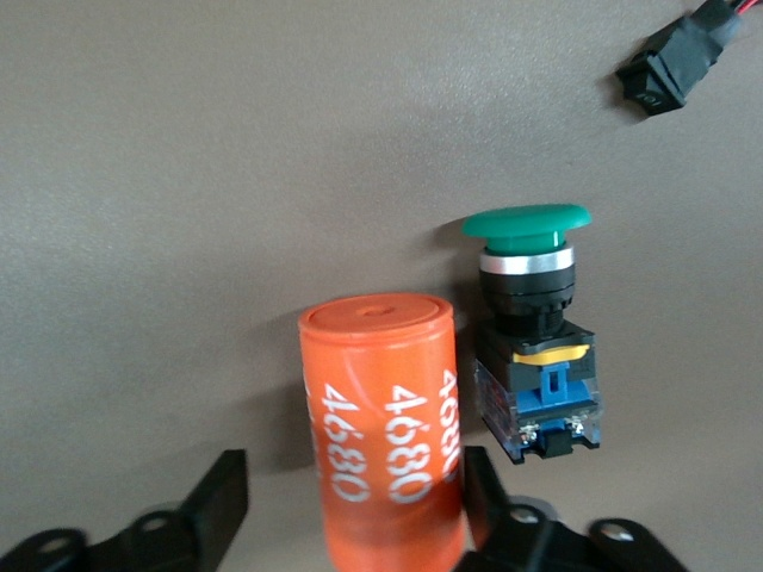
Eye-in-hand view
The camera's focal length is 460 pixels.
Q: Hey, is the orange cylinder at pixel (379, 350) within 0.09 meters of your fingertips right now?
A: Yes
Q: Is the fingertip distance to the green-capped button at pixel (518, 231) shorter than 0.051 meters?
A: No
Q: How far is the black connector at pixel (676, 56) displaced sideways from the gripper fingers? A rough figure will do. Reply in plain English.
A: Relative to the jaws, the side-to-side position of the black connector at pixel (676, 56) is 0.10 meters to the right.
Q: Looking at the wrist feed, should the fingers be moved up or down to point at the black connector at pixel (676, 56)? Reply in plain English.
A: In this camera frame, the fingers aim at the black connector at pixel (676, 56) once they move up.
